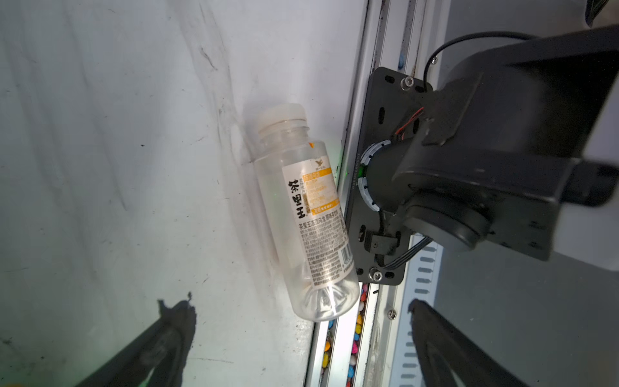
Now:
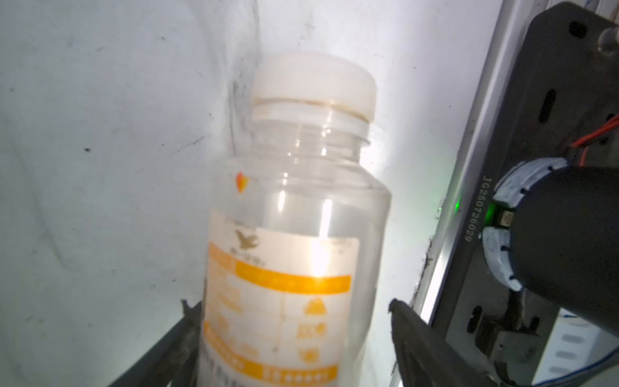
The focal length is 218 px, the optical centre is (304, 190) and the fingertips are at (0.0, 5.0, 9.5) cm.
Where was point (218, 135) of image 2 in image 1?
[211, 135]
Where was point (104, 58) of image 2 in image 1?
[153, 99]
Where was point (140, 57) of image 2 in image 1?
[172, 99]
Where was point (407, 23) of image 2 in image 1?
[306, 78]
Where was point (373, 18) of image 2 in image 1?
[288, 76]
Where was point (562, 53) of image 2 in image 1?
[384, 90]
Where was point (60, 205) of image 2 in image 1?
[126, 175]
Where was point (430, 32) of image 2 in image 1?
[318, 82]
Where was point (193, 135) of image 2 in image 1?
[198, 136]
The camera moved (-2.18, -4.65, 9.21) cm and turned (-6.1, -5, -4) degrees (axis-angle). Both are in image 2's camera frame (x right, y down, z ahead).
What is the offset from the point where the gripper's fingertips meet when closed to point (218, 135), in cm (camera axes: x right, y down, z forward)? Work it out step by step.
Same point in image 1: (211, 135)
Lens distortion: small, but non-square pixels can throw off triangulation
Depth ≈ 9.8 cm
Right of the camera ≈ -3.9 cm
Down from the camera ≈ -2.3 cm
Offset = (right, down, depth) - fingertips = (-3.9, -2.3, 9.8) - (0.0, 5.0, 9.5) = (-3.9, -7.3, 0.3) cm
Would the fingertips close on that exact spot? no
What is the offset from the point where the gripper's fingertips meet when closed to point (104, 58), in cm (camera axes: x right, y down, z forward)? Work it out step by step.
Same point in image 1: (153, 99)
Lens distortion: small
Without the rotation = (153, 99) rotated by (6.1, 5, 4) degrees = (180, 66)
Parallax in x = 180 - 104 = 76 px
Pixels from centre = 180 - 304 = -124 px
Depth = (focal length · move right - pixels from centre · move ahead) / parallax = (218 · (-2.18) - (-124) · 9.21) / 76 = (-475.24 - (-1142.04)) / 76 = 666.8 / 76 = 8.8 cm
Right of the camera ≈ -8.1 cm
Down from the camera ≈ -5.0 cm
Offset = (right, down, depth) - fingertips = (-8.1, -5.0, 8.8) - (0.0, 5.0, 9.5) = (-8.1, -10.0, -0.7) cm
Would the fingertips close on that exact spot? no
